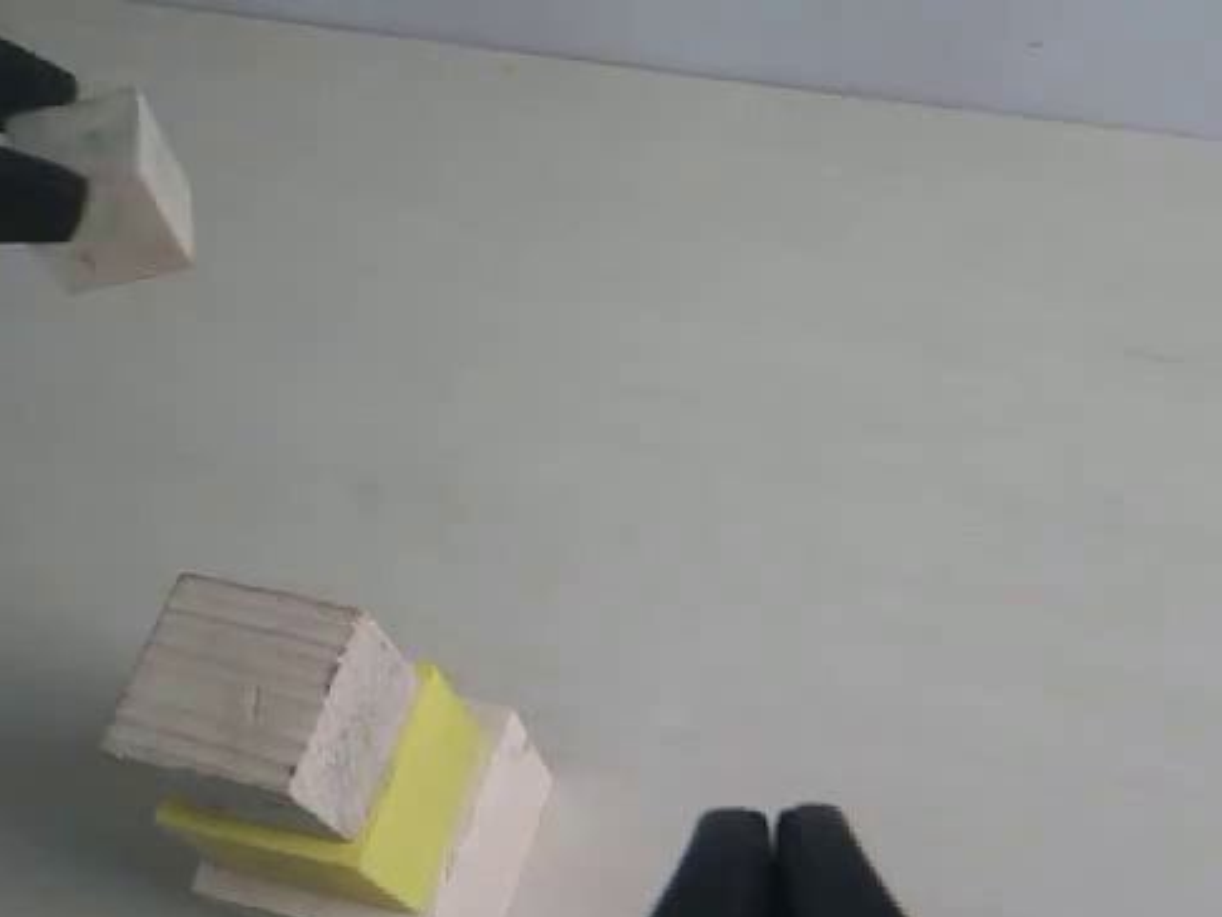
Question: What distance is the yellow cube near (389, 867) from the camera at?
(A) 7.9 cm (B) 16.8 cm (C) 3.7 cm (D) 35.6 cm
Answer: D

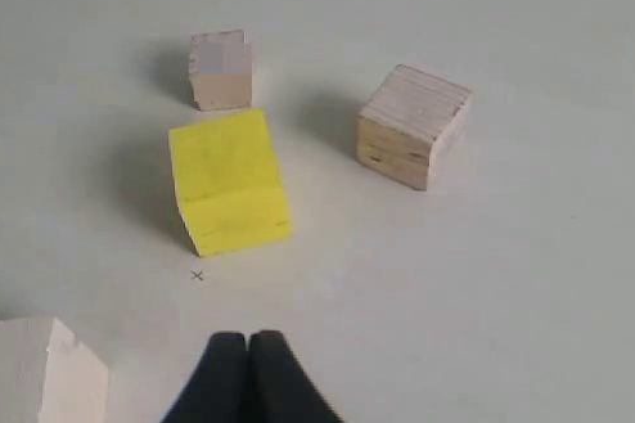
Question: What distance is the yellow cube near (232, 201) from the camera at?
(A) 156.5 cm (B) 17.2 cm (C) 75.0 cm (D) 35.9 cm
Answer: D

